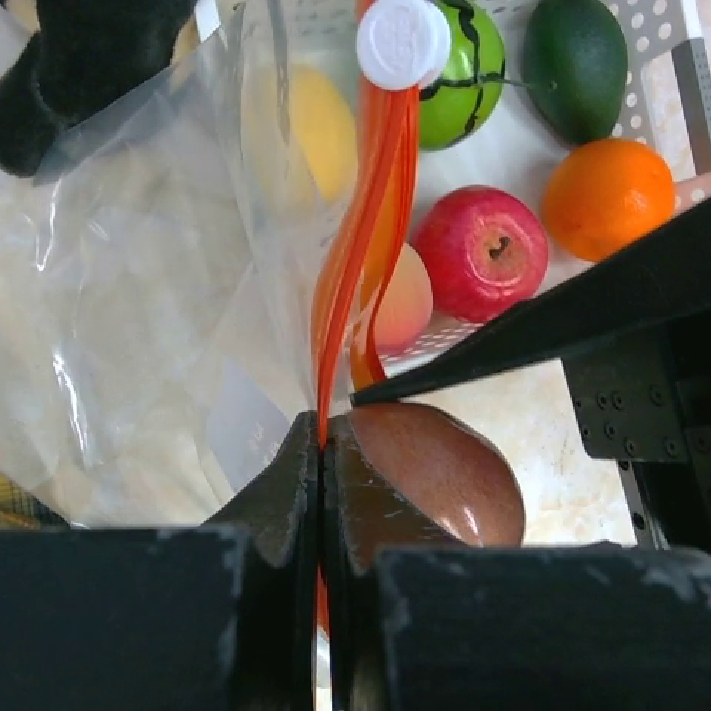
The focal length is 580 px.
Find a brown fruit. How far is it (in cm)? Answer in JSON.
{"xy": [454, 474], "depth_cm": 15.9}
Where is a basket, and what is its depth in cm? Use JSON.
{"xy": [661, 28], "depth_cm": 35.4}
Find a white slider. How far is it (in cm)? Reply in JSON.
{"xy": [405, 40], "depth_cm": 10.7}
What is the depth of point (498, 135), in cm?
39.7
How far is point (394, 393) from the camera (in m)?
0.179
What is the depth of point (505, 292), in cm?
32.2
